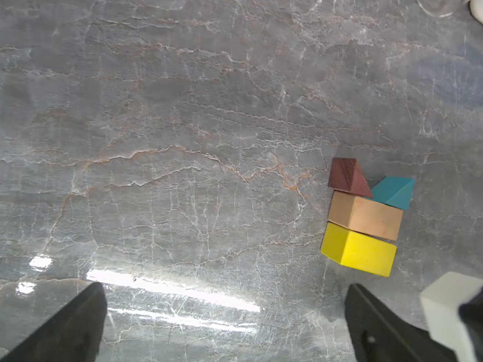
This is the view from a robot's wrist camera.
Q: Suppose the image were accidentally flipped top-to-bottom. On which side of centre would the yellow cube at (352,248) then be, left or right?
A: right
Q: The teal triangle at (391,192) would fall on which page of a book spread, left or right, if the image is printed mirrored?
A: left
